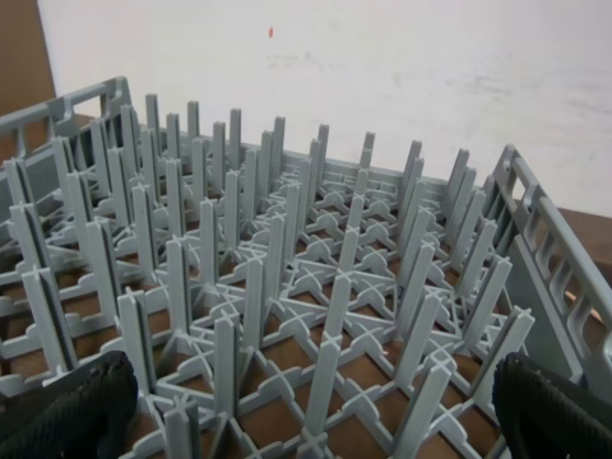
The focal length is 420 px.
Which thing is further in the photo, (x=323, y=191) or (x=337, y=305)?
(x=323, y=191)

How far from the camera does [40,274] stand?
0.698 ft

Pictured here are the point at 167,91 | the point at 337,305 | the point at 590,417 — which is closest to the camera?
the point at 590,417

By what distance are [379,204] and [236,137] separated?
192 mm

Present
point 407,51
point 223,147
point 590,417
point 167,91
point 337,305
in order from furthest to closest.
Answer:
point 167,91 → point 407,51 → point 223,147 → point 337,305 → point 590,417

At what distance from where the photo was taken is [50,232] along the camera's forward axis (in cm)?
36.8

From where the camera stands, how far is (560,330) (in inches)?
10.89

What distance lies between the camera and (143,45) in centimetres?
58.9

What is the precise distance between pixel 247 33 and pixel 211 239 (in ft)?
1.187

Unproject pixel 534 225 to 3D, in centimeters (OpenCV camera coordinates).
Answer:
(19.9, -0.4, 35.7)

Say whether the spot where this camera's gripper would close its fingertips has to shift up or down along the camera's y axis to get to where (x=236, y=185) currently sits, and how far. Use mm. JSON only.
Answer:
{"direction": "up", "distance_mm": 70}

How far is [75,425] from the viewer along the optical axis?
7.4 cm

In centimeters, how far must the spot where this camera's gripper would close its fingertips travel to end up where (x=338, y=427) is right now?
17.6

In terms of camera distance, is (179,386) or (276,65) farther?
(276,65)

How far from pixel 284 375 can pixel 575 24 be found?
20.18 inches

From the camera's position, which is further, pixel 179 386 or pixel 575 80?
pixel 575 80

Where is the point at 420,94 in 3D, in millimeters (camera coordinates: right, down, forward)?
(151, -178, 546)

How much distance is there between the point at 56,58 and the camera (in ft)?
2.053

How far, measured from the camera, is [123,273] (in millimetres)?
335

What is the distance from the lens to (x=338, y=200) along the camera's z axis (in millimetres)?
478

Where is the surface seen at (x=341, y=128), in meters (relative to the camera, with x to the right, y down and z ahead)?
(0.050, -0.144, 0.588)

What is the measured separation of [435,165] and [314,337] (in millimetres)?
373

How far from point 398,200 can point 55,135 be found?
37.8 centimetres

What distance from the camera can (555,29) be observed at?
0.482m

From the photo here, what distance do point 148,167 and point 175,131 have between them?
2.90 inches

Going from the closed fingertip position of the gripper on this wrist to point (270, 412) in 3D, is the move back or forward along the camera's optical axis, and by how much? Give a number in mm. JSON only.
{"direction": "forward", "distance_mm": 158}

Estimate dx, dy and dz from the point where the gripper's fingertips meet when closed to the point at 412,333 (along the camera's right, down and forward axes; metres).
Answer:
(0.064, 0.029, 0.154)
